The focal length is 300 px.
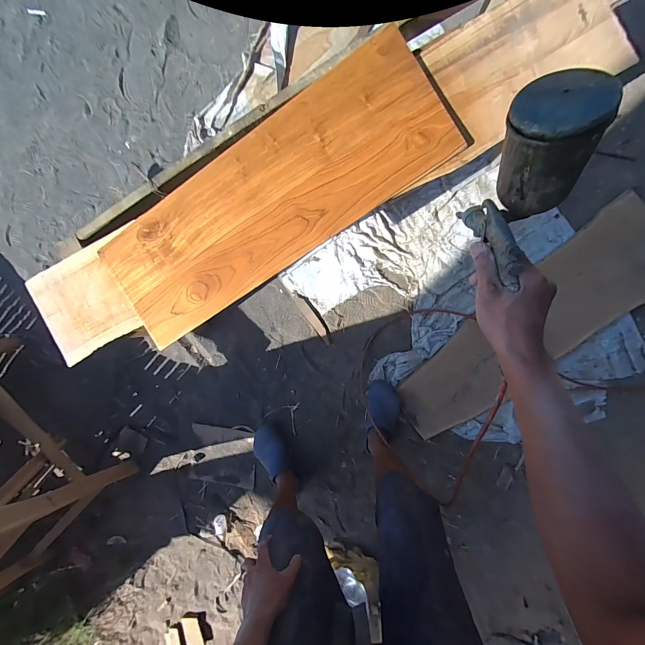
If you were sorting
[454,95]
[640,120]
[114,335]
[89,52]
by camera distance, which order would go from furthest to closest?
[89,52], [640,120], [114,335], [454,95]

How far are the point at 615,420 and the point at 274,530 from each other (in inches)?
42.52

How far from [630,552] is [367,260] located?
853 millimetres

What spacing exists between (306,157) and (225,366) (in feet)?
2.63

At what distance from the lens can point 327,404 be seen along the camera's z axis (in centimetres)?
108.8

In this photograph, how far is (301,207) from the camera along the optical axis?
58.3cm

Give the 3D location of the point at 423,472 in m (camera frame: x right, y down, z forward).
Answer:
(0.352, 0.525, 1.061)

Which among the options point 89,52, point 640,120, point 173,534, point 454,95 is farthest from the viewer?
point 173,534

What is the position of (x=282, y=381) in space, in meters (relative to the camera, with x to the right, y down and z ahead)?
(-0.146, 0.212, 1.096)

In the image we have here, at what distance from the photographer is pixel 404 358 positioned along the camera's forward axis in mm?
1004

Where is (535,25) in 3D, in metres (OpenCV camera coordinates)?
(0.358, -0.500, 0.510)

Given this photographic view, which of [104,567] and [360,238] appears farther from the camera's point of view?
[104,567]

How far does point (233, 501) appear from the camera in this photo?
3.823 feet

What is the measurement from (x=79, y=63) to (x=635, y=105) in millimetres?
1757

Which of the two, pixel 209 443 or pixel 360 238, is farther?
pixel 209 443

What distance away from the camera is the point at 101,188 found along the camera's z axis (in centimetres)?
109.4

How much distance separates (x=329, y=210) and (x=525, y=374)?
16.60 inches

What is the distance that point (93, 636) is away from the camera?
126.0 centimetres

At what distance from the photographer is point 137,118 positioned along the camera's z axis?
1.04 meters

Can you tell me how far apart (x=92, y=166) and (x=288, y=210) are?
97.3 cm

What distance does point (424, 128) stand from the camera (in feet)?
1.77

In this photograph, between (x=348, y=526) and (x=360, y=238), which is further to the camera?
(x=348, y=526)

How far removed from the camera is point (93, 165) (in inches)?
42.69
